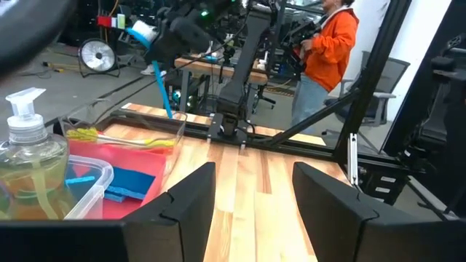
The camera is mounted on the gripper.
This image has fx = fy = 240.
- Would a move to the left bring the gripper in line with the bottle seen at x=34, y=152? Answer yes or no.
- yes
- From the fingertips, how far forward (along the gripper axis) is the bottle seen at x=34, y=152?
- Along the gripper's pointing direction, the bottle seen at x=34, y=152 lies ahead of the fingertips by 11.6 cm.
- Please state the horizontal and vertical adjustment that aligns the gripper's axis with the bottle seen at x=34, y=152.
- The in-plane displacement from the gripper axis to the bottle seen at x=34, y=152 amounts to 21.1 cm to the left and 4.2 cm down.
